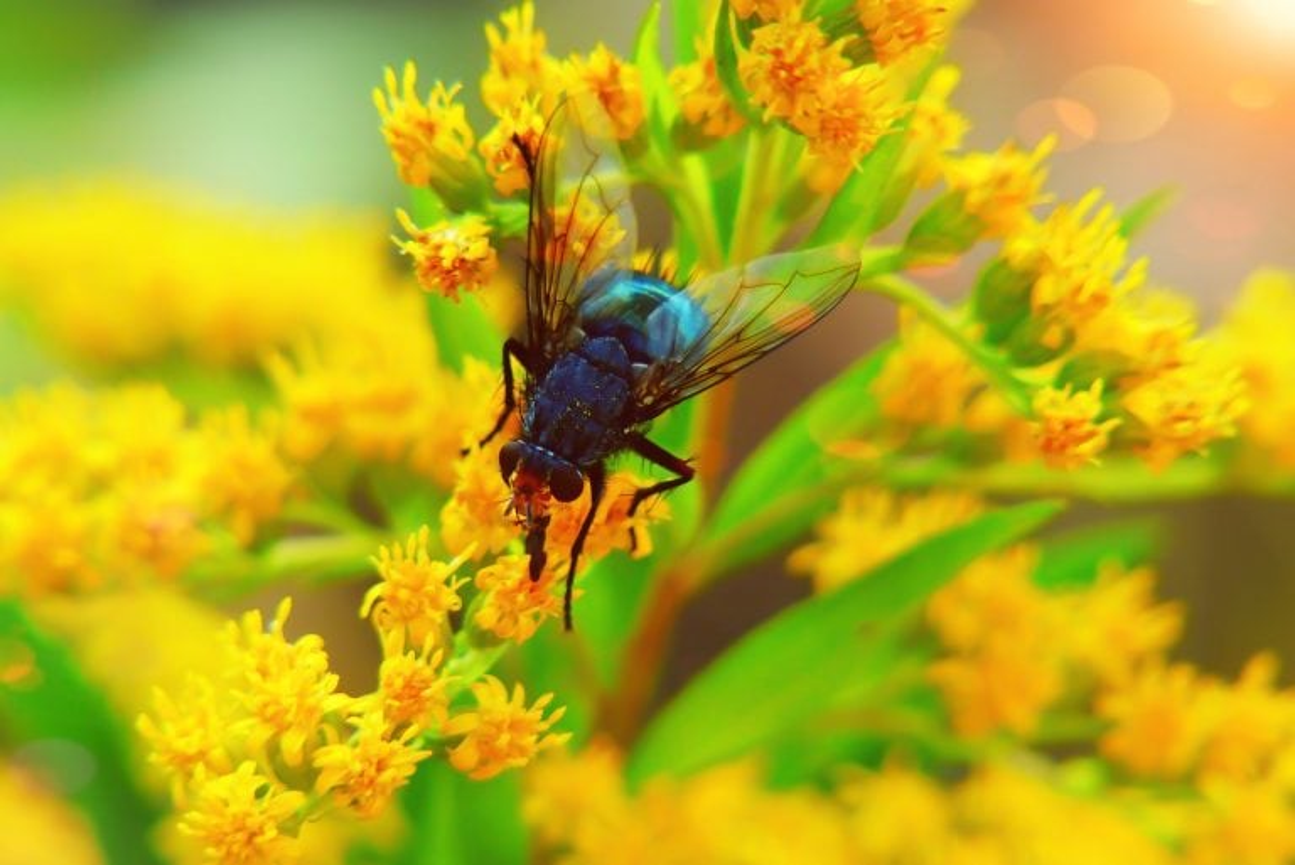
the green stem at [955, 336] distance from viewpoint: 6 cm.
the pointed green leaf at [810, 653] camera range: 7 cm.
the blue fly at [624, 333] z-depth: 7 cm.
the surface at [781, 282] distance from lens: 6 cm.
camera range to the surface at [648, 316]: 7 cm.
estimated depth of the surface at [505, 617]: 6 cm.
